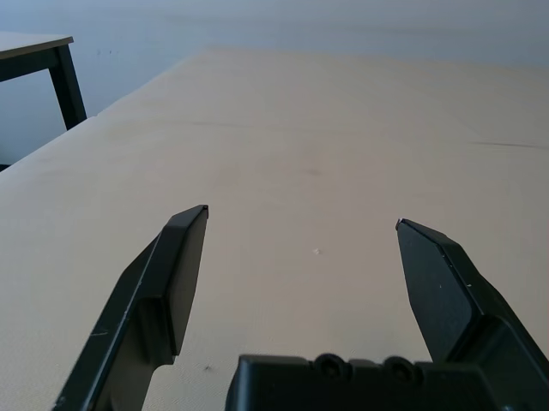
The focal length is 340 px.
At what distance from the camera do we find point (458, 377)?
0.198 feet

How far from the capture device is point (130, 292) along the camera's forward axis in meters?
0.08

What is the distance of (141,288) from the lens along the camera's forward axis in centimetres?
8.0

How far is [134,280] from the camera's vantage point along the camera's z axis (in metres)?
0.08

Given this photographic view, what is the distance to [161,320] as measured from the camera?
3.23 inches

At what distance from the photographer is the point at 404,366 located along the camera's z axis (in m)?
0.06
